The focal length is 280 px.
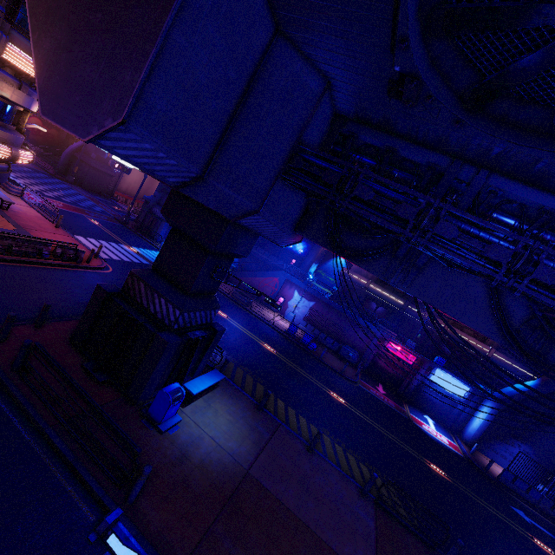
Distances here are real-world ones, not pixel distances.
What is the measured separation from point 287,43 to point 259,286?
28120 millimetres

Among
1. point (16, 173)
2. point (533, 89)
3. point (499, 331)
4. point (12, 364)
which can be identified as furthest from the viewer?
point (16, 173)

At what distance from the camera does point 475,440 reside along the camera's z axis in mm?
25188

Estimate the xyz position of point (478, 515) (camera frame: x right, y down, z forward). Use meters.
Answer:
(11.27, 13.36, 15.58)

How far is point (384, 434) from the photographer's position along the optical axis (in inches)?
738

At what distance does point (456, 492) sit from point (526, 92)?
20925mm

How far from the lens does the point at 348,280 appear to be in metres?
37.8

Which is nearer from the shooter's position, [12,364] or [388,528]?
[12,364]

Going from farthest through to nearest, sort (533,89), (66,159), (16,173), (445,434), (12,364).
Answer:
(66,159) > (16,173) > (445,434) > (12,364) > (533,89)

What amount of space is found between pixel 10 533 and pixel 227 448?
5989 mm

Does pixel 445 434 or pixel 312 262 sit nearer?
pixel 445 434

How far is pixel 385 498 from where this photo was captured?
12750mm

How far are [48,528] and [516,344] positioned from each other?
1443 cm

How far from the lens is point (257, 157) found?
870 cm

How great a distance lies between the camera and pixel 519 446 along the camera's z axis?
24406 millimetres

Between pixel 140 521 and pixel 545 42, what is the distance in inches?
480

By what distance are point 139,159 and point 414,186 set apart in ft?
30.0

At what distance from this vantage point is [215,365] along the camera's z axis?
14.6 meters

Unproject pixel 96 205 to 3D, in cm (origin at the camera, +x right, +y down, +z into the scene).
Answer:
(-2403, -962, 3688)

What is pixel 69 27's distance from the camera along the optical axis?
6.25m

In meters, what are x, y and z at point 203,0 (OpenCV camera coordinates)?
(-1.53, -5.73, 5.74)

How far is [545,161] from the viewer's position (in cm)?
711

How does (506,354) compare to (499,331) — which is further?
(506,354)
